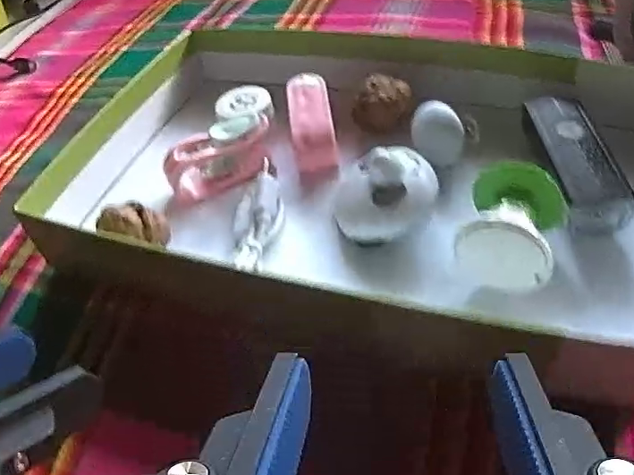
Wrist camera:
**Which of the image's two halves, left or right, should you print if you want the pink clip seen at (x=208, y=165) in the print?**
Left

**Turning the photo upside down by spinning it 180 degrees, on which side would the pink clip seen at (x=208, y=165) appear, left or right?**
Right

